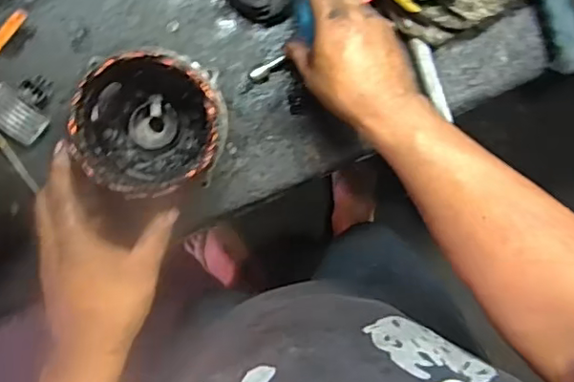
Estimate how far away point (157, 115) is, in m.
0.473
